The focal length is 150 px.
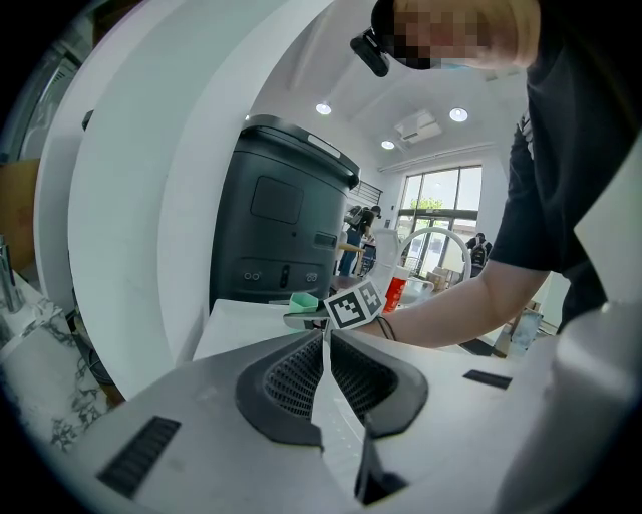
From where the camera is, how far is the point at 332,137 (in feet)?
16.301

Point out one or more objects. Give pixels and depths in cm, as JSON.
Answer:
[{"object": "cup", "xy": [302, 299], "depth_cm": 36.4}]

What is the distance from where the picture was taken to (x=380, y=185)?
257.93 inches

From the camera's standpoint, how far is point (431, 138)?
393.4 centimetres

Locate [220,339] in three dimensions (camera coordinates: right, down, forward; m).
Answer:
(-0.195, 0.157, 0.232)

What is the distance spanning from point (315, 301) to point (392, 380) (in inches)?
12.23

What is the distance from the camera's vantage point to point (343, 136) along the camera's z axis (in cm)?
505.8

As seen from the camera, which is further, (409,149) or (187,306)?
(409,149)

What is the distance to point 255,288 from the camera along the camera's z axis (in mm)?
477

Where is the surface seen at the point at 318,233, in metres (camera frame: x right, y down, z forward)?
(-0.020, -0.087, 0.566)

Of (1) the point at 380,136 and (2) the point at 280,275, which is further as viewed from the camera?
(1) the point at 380,136

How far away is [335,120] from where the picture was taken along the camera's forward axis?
4.668 m

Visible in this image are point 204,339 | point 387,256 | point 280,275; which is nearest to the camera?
point 204,339

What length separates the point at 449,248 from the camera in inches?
169.83

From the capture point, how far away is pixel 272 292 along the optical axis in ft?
1.684

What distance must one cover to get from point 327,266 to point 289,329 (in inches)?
13.93

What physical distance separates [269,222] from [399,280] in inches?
17.56

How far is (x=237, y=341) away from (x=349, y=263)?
7.738 feet
